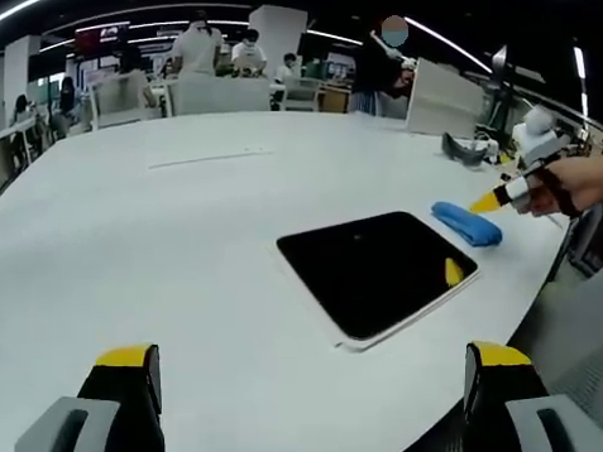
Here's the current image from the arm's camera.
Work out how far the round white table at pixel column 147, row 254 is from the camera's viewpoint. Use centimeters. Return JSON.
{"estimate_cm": 28.5}

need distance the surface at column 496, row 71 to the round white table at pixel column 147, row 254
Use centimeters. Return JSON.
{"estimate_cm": 300.2}

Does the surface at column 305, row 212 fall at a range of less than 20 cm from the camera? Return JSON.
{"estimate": false}

